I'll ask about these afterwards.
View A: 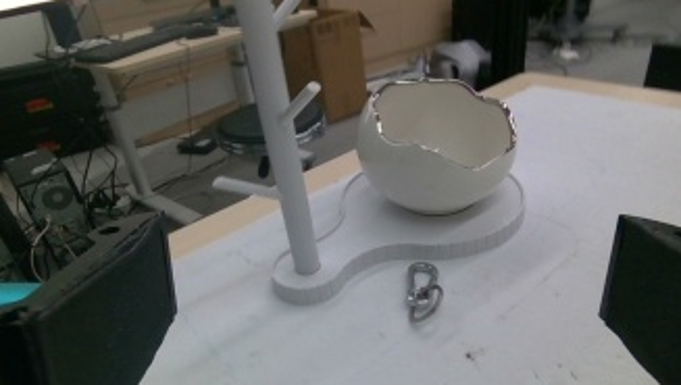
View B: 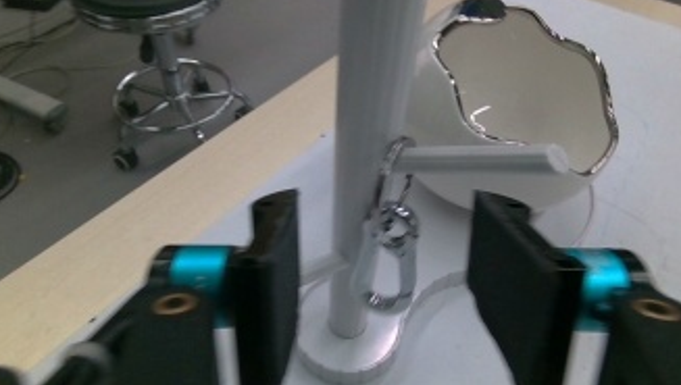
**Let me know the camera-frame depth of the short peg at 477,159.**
Looks like 9.6 cm.

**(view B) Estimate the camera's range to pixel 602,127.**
The depth is 27.0 cm.

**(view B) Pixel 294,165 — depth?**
About 32.6 cm.

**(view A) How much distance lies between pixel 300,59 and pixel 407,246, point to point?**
Close to 204.2 cm.

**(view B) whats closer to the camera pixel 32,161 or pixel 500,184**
The nearer one is pixel 500,184.

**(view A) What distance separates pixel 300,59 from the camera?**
About 226.4 cm from the camera.

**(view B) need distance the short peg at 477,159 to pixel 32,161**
It's about 140.4 cm.

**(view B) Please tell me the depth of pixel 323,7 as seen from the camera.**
It's about 185.2 cm away.

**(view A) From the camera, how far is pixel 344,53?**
It's about 230.5 cm away.

